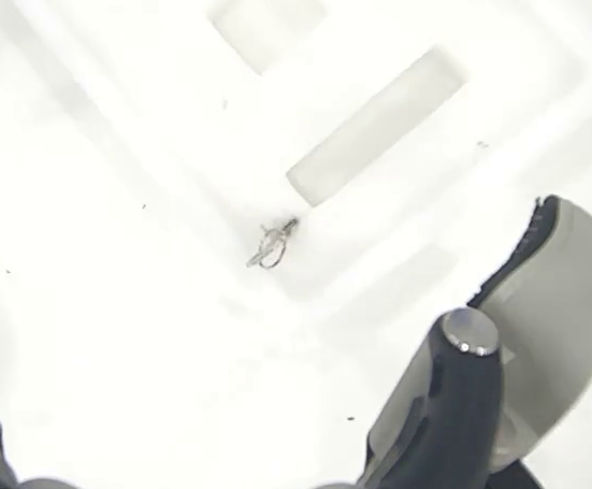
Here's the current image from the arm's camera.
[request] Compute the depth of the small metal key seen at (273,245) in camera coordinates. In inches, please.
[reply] 10.6 inches.
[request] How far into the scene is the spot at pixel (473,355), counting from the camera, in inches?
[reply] 3.3 inches.
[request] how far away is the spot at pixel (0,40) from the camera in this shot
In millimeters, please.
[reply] 308 millimeters.
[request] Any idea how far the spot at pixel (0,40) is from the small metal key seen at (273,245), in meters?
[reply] 0.235 meters.
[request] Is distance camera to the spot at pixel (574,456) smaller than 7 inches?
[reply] No.
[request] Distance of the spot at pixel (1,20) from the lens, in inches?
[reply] 12.0 inches.
